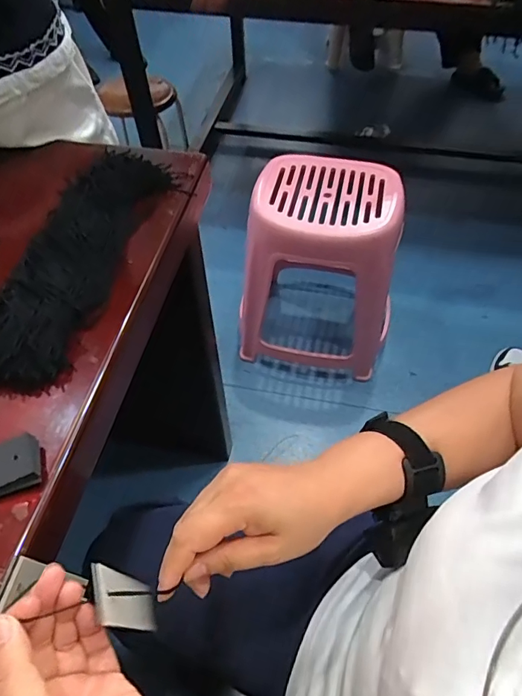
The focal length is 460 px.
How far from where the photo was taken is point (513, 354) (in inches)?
47.07

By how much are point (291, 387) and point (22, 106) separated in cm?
84.4

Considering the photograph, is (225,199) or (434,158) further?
(434,158)

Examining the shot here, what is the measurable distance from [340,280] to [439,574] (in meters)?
1.18

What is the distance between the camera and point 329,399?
3.870ft

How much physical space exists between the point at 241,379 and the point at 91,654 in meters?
0.96

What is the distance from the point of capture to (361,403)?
1176mm

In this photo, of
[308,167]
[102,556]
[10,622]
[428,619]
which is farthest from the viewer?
[308,167]

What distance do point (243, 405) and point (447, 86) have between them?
1.78 metres

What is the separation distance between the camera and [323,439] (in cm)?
113.0

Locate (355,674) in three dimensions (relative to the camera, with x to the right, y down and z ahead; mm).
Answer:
(64, 219, 302)

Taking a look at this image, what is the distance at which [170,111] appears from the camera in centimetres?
166.8

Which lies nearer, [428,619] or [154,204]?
[428,619]

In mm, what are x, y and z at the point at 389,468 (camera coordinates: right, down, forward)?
(92, 87, 328)

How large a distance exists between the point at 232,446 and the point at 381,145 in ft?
4.34

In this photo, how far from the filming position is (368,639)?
309 millimetres

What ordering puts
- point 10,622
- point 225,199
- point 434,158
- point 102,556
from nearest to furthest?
point 10,622
point 102,556
point 225,199
point 434,158

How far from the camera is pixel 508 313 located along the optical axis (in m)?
1.34

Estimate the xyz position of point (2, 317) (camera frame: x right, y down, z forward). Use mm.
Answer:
(-201, -23, 360)

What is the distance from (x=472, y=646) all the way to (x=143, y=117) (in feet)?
4.92

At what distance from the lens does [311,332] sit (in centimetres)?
134.8

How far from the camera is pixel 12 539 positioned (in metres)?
0.29

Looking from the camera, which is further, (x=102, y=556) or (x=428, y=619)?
(x=102, y=556)
